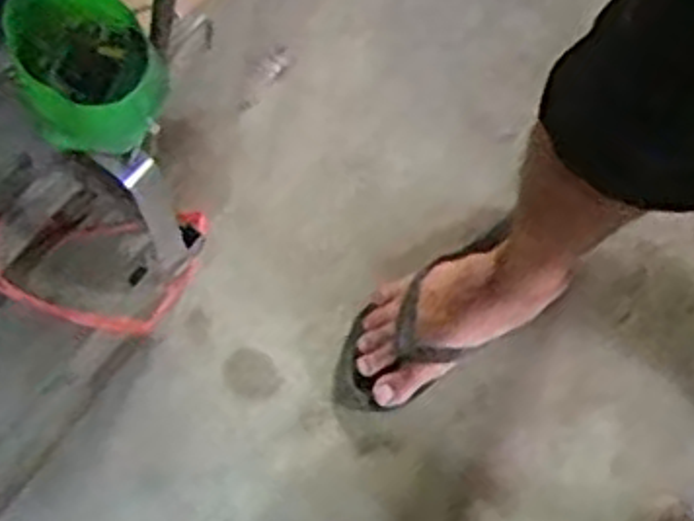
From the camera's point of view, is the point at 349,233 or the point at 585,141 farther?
the point at 349,233

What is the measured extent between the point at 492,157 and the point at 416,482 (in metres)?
0.360

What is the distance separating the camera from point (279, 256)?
1.180 meters

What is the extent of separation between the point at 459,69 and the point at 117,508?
1.952 feet

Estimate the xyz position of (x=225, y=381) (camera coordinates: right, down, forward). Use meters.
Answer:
(-0.126, 0.124, 1.163)

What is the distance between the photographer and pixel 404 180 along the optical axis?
121.9 cm

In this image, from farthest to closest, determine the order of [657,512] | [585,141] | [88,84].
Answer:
[657,512] > [88,84] > [585,141]

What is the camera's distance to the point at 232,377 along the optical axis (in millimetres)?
1163

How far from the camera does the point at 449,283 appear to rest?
3.741 feet

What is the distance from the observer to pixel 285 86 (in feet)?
4.037

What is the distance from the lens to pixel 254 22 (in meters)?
1.235

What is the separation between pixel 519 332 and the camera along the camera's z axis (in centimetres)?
116.1

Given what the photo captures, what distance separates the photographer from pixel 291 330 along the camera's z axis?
3.829 ft

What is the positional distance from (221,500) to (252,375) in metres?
0.128

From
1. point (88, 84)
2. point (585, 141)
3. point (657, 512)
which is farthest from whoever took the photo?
point (657, 512)

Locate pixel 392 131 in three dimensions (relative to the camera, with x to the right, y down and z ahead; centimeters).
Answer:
(5.0, -14.1, 123.4)

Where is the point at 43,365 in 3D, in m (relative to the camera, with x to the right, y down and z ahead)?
(-0.320, 0.111, 1.184)

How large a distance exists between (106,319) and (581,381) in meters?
0.482

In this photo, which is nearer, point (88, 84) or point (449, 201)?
point (88, 84)

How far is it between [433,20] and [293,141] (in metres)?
0.223

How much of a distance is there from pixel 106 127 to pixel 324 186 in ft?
1.301

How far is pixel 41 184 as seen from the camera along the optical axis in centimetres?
112.4

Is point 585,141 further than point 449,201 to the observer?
No
